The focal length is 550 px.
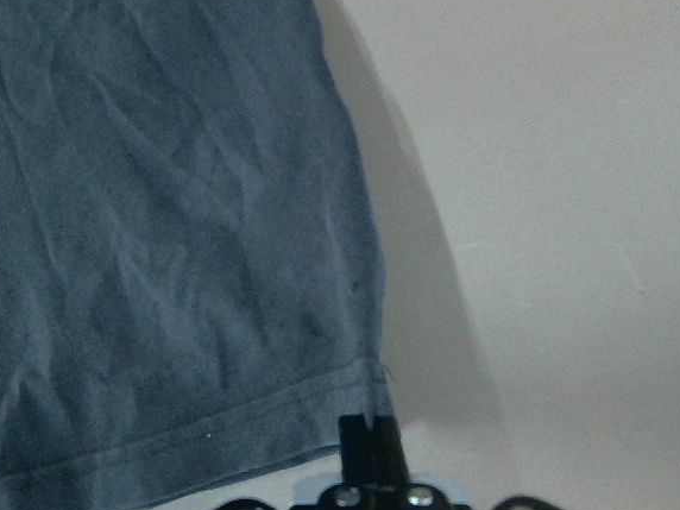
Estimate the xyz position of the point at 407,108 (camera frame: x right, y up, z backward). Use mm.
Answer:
(25, 54, -201)

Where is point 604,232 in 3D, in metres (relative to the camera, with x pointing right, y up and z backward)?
(0.092, 0.008, -0.192)

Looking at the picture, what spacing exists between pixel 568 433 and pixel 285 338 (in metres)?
0.102

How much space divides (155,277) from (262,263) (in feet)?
0.139

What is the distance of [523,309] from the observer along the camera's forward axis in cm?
19.3

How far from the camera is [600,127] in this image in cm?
19.3

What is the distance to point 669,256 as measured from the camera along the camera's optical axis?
0.618ft

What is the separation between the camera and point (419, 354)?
197mm

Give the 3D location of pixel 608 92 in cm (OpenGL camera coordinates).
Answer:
(9.4, 5.7, -19.3)

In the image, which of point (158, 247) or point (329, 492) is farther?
point (158, 247)

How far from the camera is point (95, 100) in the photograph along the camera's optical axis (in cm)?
22.2

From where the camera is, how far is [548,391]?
191 millimetres

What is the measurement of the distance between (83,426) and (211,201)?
0.097m

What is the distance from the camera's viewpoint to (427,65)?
0.659 ft

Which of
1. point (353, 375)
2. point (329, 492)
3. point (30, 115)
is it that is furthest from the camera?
point (30, 115)

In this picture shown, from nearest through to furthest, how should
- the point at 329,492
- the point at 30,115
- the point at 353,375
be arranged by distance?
1. the point at 329,492
2. the point at 353,375
3. the point at 30,115

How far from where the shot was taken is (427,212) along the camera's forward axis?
199 mm

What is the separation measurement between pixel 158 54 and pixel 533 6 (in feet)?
0.471

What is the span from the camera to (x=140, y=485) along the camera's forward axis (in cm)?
19.9

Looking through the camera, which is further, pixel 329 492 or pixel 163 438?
pixel 163 438

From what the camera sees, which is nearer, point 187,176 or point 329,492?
point 329,492

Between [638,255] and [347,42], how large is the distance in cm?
12.9

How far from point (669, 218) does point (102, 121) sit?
21.5 centimetres
